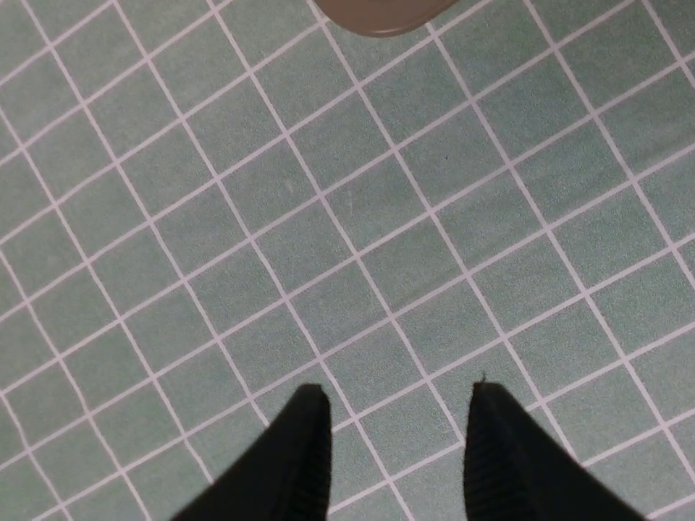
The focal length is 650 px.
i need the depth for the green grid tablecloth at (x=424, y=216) The green grid tablecloth at (x=424, y=216) sits about 13.8in away.
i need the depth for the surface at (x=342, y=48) The surface at (x=342, y=48) sits about 14.0in away.
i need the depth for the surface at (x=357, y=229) The surface at (x=357, y=229) sits about 14.2in away.
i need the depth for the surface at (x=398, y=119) The surface at (x=398, y=119) sits about 13.8in away.
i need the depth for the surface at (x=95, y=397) The surface at (x=95, y=397) sits about 15.8in away.
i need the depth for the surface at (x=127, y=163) The surface at (x=127, y=163) sits about 15.3in away.
